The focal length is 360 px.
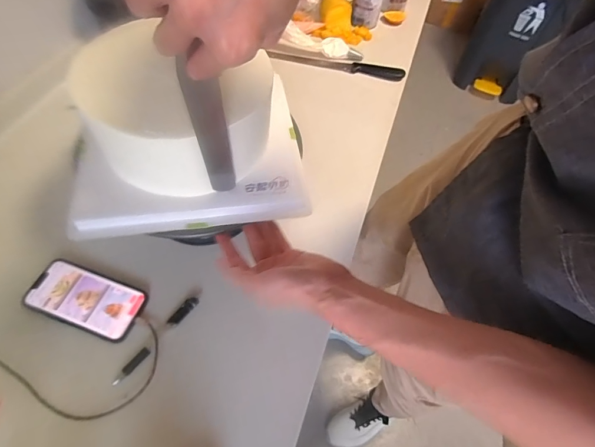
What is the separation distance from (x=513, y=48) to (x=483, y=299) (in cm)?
200.5

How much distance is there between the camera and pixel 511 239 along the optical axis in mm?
318

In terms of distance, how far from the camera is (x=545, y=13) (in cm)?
169.0

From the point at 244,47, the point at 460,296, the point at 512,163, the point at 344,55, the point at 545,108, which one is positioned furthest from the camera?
the point at 344,55

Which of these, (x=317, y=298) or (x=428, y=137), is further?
(x=428, y=137)

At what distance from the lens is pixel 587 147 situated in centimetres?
20.4

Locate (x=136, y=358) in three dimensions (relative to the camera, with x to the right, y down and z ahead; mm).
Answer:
(-204, 171, 458)

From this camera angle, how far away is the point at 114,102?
1.209ft

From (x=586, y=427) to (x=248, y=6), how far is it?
1.029 feet

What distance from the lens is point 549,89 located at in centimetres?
21.9

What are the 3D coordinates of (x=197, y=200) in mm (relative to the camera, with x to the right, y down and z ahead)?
(-116, -27, 418)

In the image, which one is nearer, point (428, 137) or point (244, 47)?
point (244, 47)

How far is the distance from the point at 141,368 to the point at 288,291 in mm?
249

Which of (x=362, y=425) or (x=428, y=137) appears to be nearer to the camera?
(x=362, y=425)

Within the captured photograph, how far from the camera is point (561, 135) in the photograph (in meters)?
0.223

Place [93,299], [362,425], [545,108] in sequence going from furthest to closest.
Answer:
1. [362,425]
2. [93,299]
3. [545,108]

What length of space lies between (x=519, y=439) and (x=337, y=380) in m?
1.023

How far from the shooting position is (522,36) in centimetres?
178.6

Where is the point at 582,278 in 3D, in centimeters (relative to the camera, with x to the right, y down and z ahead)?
(16.6, 3.2, 21.0)

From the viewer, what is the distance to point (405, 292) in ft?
1.619

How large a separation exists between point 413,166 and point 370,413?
1.105 metres

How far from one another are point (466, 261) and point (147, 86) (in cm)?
38.3

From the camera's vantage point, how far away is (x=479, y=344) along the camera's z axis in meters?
0.279
